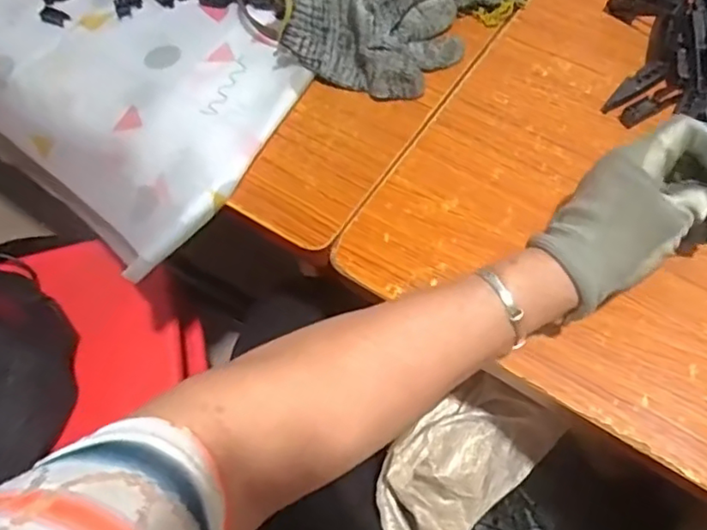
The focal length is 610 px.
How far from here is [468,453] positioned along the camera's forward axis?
53.6 cm

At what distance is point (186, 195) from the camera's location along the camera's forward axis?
49.5cm

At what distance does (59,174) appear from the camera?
0.587 m

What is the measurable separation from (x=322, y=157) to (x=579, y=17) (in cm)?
26.3

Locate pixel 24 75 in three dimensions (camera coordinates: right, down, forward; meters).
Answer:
(-0.282, -0.166, 0.576)

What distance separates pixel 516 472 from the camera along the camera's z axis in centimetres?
56.3

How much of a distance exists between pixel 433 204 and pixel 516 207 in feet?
0.206

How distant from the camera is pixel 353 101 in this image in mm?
522

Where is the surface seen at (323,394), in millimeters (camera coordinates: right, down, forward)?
(-14, 65, 316)

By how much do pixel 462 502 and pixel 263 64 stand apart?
430 millimetres

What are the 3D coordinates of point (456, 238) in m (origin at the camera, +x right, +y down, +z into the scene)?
(0.078, -0.020, 0.449)

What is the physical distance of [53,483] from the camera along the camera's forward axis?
9.39 inches

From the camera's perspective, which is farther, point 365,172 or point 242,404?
point 365,172

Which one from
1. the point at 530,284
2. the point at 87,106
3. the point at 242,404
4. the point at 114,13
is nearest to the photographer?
the point at 242,404

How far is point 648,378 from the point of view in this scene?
1.258 ft

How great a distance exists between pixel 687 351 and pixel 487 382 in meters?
0.190

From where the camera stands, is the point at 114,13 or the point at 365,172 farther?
the point at 114,13

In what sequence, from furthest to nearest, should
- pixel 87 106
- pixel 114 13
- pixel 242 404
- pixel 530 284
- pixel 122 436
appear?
pixel 114 13, pixel 87 106, pixel 530 284, pixel 242 404, pixel 122 436

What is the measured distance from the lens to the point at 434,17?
1.706 feet

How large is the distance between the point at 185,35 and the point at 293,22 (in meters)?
0.130

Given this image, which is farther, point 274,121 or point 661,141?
point 274,121

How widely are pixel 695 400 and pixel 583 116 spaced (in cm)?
23.7

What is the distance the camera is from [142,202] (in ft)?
1.701
